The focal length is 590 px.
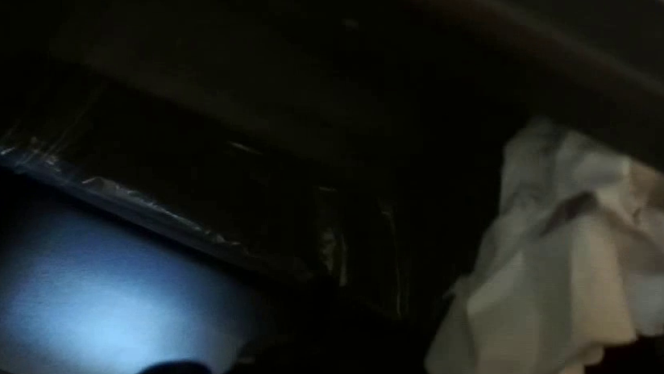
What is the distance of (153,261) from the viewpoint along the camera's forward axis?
1.616ft

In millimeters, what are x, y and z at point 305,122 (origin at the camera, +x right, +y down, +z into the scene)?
(-21, -51, 482)

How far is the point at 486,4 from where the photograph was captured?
8.4 centimetres

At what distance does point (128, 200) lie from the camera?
1.500 ft

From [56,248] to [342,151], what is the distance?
0.779ft

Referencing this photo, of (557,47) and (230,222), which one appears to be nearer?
(557,47)

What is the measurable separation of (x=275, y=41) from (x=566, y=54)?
0.42m

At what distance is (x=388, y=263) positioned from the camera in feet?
1.55

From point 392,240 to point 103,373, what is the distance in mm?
257

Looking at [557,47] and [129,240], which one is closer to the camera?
[557,47]

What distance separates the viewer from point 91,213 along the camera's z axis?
473 mm

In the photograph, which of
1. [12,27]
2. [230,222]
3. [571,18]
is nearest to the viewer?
[571,18]

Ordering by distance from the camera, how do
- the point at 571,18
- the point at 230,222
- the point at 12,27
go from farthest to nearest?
the point at 230,222
the point at 12,27
the point at 571,18

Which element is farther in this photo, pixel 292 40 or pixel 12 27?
pixel 292 40

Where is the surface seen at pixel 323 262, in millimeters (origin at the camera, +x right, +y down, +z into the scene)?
(-6, 60, 466)

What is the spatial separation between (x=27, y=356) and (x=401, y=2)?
50.0 cm

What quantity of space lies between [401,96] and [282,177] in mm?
118

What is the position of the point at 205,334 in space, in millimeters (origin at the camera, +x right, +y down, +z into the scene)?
(-104, 122, 495)

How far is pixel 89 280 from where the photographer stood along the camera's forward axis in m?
0.49

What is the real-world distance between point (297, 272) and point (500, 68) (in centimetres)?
38.5

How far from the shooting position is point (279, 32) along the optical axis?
1.604 ft

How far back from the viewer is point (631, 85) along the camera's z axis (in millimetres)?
87

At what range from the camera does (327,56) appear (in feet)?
1.60
